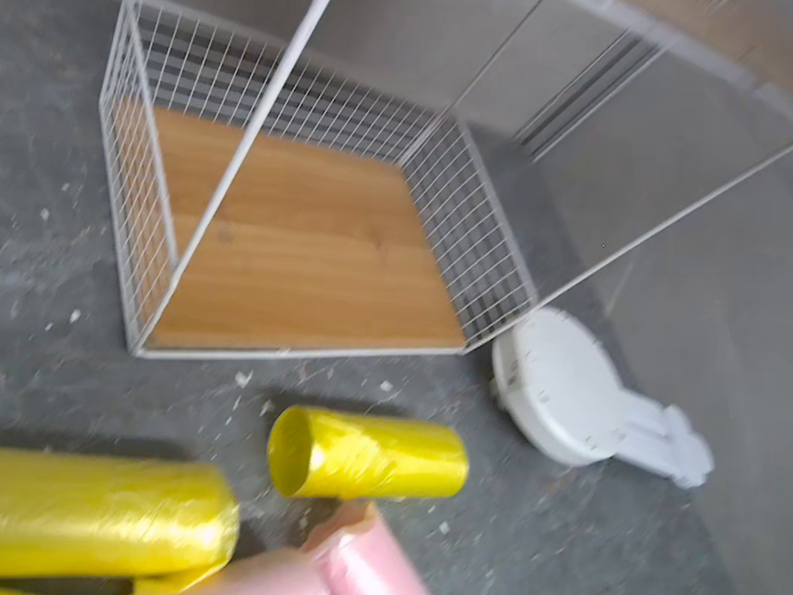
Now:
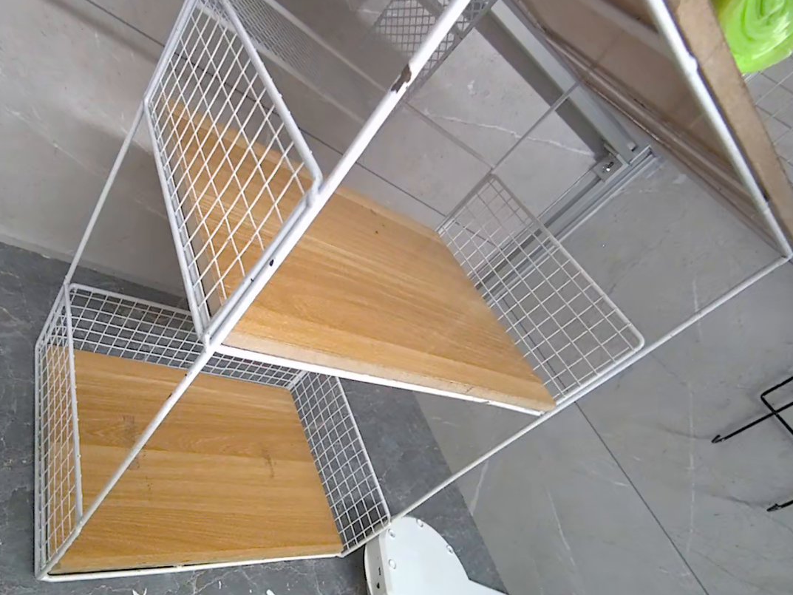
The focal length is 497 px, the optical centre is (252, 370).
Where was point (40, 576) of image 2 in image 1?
[134, 351]
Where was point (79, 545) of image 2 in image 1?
[173, 319]
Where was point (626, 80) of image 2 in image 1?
out of view
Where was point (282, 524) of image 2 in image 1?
[398, 313]
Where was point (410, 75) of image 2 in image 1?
out of view
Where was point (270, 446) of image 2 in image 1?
[380, 229]
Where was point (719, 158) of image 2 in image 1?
out of view
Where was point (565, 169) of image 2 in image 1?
out of view
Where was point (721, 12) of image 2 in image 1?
out of view
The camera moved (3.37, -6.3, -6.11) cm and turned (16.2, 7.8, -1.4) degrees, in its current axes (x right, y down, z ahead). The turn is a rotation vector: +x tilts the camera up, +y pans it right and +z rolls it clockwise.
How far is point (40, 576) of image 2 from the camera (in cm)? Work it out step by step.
In image 1: (134, 351)
Lens distortion: small, but non-square pixels can throw off triangulation
Depth by eye ≈ 33.6 cm
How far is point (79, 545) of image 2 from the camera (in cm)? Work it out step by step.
In image 1: (173, 319)
Lens distortion: small, but non-square pixels can throw off triangulation
Depth by eye ≈ 36.0 cm
